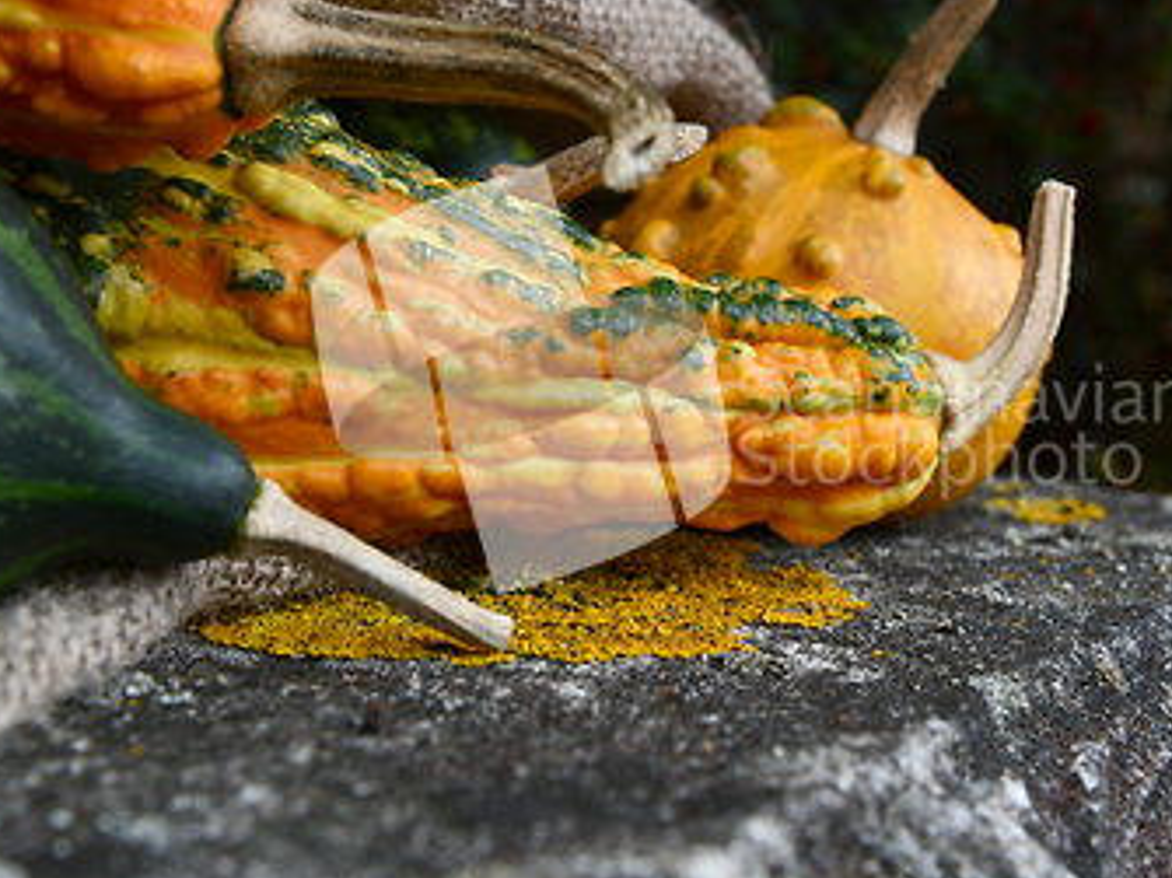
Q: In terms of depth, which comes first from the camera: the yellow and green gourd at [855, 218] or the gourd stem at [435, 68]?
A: The gourd stem is in front.
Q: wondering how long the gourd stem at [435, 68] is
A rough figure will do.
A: I make the gourd stem at [435, 68] about 6 cm.
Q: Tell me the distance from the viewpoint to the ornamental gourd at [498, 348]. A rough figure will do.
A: It's about 20 cm away.
